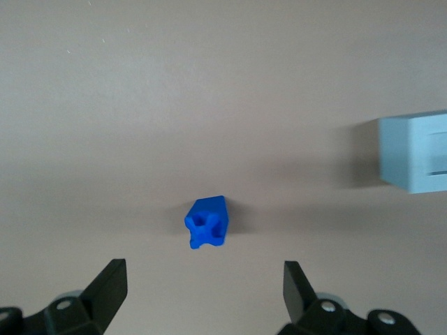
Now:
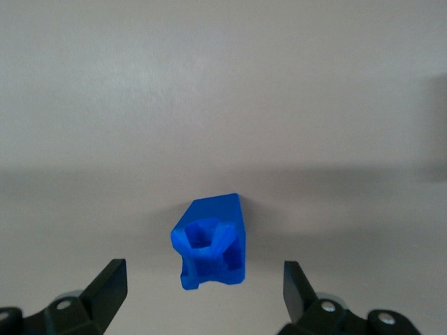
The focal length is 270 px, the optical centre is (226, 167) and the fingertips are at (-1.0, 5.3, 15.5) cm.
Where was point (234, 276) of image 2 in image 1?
[218, 240]
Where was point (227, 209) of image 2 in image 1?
[217, 205]
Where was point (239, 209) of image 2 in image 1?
[224, 205]
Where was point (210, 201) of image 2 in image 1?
[206, 200]
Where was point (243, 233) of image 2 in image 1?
[227, 220]
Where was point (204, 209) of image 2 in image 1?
[203, 205]
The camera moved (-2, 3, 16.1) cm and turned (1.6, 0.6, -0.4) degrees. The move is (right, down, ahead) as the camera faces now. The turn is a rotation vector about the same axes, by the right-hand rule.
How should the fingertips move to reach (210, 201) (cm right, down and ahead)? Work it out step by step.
Match in image 1: (206, 200)
Lens distortion: small
Corrected for the turn = (206, 200) rotated by (-1.6, -0.6, 0.4) degrees = (203, 208)
Parallax in x = 203 − 210 = -7 px, too small to triangulate
Estimated depth ≈ 25.1 cm
Right of the camera = (x − centre x) × depth / focal length = (210 − 226) × 25.1 / 270 = -1.5 cm
Down from the camera = (y − centre y) × depth / focal length = (201 − 167) × 25.1 / 270 = 3.2 cm
Offset = (right, down, depth) − fingertips = (-1.5, 3.2, 25.1) − (-1.0, 5.3, 15.5) = (-0.5, -2.1, 9.6) cm
Is that point where the fingertips would close? no
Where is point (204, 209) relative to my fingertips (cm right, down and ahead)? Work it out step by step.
Match in image 1: (203, 205)
Lens distortion: small
Corrected for the turn = (203, 205) rotated by (-1.6, -0.6, 0.4) degrees = (200, 213)
Parallax in x = 200 − 204 = -4 px, too small to triangulate
Estimated depth ≈ 22.8 cm
Right of the camera = (x − centre x) × depth / focal length = (204 − 226) × 22.8 / 270 = -1.9 cm
Down from the camera = (y − centre y) × depth / focal length = (209 − 167) × 22.8 / 270 = 3.5 cm
Offset = (right, down, depth) − fingertips = (-1.9, 3.5, 22.8) − (-1.0, 5.3, 15.5) = (-0.9, -1.8, 7.3) cm
Is that point where the fingertips would close? no
